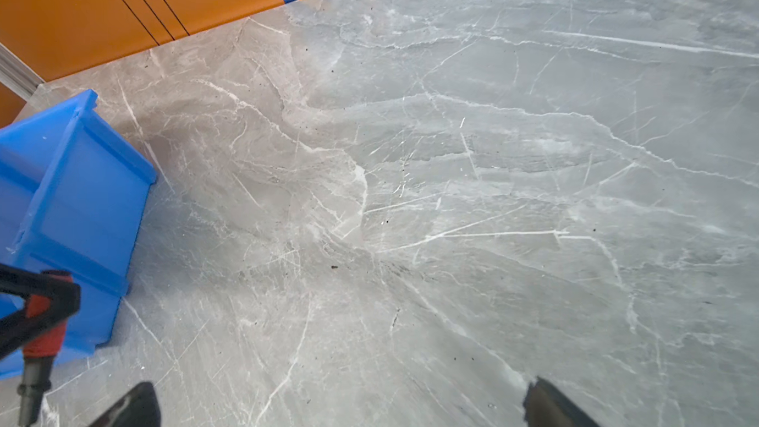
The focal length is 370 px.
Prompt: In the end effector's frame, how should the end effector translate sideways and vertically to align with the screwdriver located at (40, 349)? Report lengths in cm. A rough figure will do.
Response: The sideways and vertical offset from the gripper's axis to the screwdriver located at (40, 349) is 16 centimetres left and 7 centimetres down.

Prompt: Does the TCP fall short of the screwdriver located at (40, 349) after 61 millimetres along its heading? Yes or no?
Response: yes

